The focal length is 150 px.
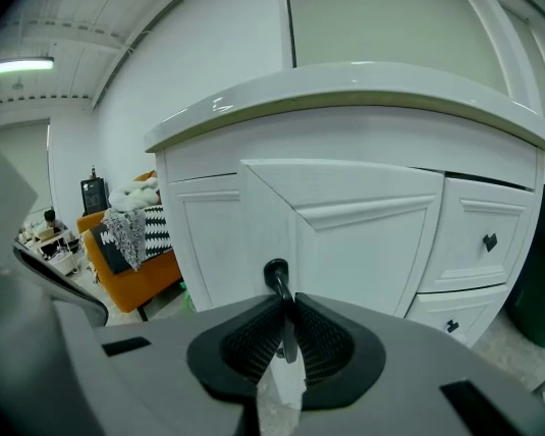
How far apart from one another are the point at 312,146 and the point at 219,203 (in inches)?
8.51

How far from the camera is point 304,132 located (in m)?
0.218

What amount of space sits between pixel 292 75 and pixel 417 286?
402mm

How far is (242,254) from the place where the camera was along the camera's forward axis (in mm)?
337

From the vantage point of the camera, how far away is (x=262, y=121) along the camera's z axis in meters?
0.237

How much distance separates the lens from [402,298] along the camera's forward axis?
207 millimetres

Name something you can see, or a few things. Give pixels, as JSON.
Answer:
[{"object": "door panel", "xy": [372, 236]}]

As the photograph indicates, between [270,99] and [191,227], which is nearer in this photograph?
[270,99]

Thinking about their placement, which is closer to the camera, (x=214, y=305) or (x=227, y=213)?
(x=227, y=213)

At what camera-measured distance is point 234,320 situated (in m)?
0.068

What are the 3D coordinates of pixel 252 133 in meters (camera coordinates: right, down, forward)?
(-0.037, -0.146, 0.250)

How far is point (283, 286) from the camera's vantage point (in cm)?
10.4

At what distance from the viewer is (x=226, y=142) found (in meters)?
0.273

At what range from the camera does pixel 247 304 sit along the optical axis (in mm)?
90

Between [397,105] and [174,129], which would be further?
[174,129]

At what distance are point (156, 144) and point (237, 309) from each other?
1.343 ft

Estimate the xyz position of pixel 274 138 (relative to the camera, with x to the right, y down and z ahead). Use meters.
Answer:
(0.002, -0.131, 0.237)

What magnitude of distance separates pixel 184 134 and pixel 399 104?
388mm
